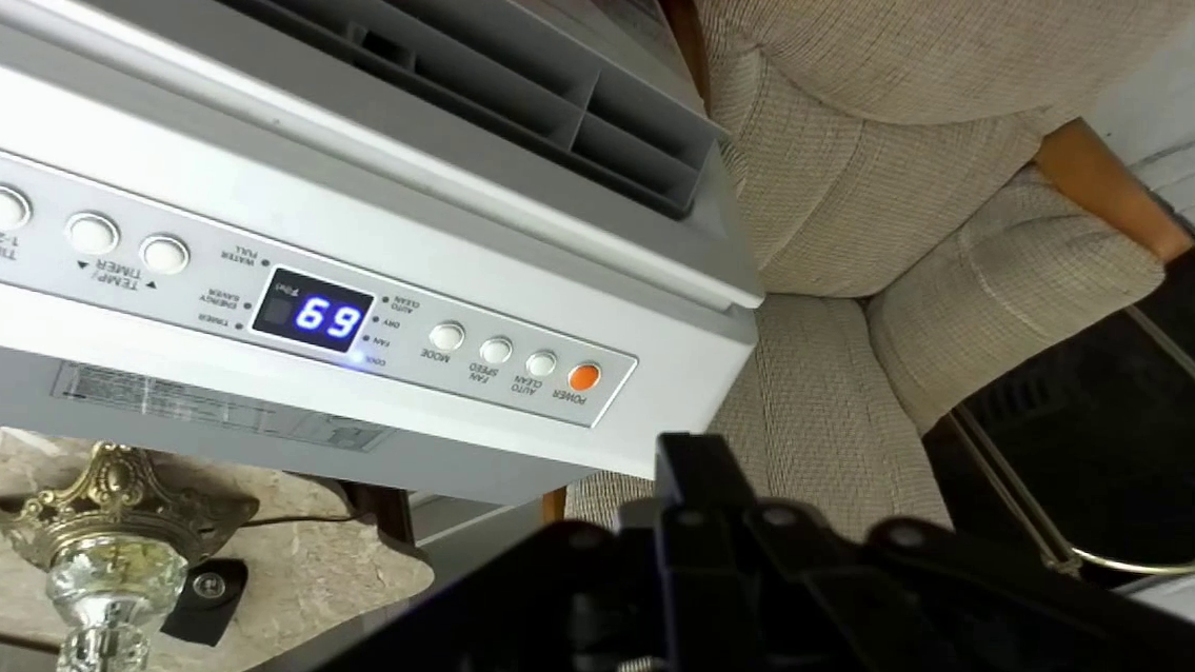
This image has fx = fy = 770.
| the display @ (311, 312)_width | 3.8 centimetres. |
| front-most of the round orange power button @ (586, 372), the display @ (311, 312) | The display. |
